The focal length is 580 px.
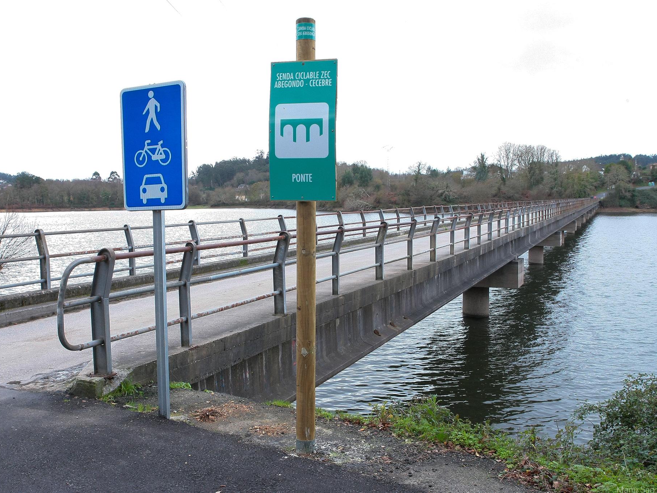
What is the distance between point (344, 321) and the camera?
29.8 ft

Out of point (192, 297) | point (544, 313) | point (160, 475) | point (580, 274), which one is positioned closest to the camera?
point (160, 475)

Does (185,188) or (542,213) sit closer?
(185,188)

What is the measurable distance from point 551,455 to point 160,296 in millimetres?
3237

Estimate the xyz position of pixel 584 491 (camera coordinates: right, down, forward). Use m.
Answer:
(1.55, 1.48, 3.48)

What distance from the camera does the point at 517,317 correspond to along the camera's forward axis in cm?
2343

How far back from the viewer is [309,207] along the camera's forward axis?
3.81 meters

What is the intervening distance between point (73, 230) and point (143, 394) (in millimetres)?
6193

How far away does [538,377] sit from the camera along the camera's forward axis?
15.5m

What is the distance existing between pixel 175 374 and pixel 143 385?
1.11 feet

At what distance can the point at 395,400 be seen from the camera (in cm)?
1246

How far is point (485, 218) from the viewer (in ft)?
125

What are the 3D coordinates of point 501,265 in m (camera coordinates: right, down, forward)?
(6.22, 0.67, 20.73)

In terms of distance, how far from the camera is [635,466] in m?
5.89

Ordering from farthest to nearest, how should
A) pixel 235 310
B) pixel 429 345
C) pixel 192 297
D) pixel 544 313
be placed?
pixel 544 313, pixel 429 345, pixel 192 297, pixel 235 310

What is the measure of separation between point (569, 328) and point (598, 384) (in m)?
6.64

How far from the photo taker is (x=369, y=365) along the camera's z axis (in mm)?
16513

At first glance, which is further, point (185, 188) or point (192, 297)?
point (192, 297)

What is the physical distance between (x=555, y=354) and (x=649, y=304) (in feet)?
29.6

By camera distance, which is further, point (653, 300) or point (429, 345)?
point (653, 300)

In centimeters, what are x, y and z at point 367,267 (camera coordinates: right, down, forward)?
(64, 34, 940)

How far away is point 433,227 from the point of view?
1330 centimetres

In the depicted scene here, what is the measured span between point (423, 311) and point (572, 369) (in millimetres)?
6047
